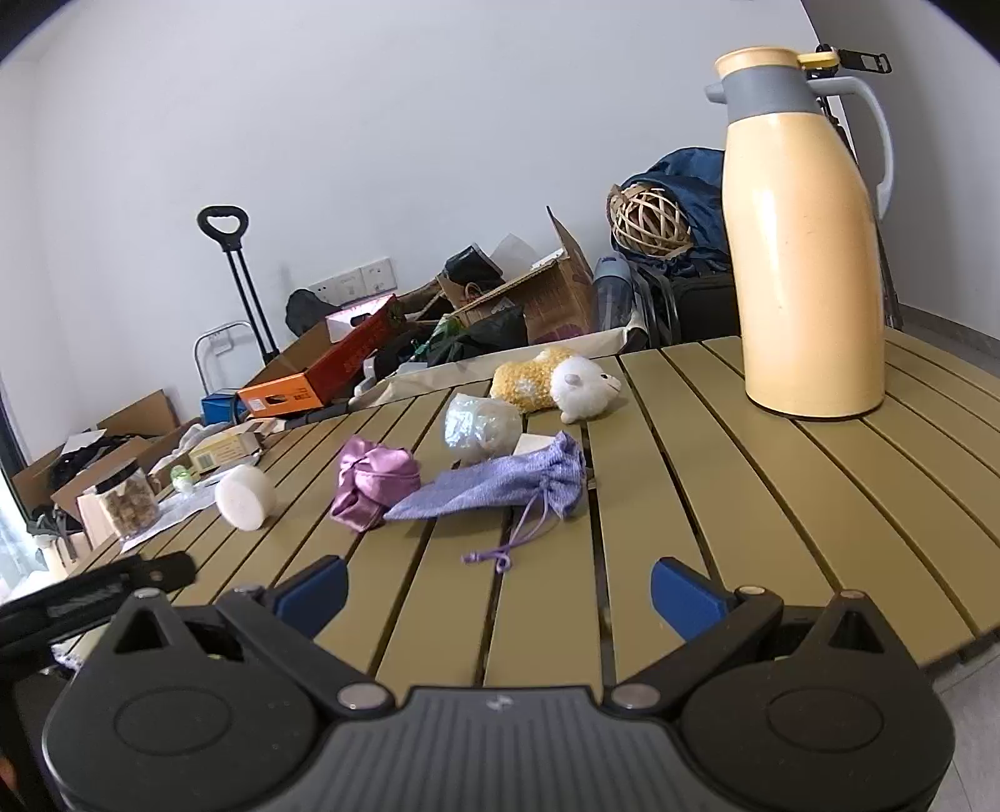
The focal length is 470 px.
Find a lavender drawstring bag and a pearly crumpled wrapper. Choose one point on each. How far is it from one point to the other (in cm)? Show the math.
Lavender drawstring bag: at (500, 485), depth ≈ 30.4 cm
Pearly crumpled wrapper: at (482, 422), depth ≈ 38.6 cm
Gap in the image plane ≈ 4.8 cm
Depth gap = 38.6 − 30.4 = 8.2 cm
Straight-line distance = √(gap in the image plane² + depth gap²) = √(4.8² + 8.2²) = 9.5 cm
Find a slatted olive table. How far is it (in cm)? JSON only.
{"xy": [719, 500], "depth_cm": 27.5}
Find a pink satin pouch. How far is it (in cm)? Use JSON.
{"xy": [374, 480], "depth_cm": 35.3}
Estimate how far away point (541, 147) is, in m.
0.989
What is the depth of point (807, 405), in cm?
32.1
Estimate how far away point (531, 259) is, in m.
1.016
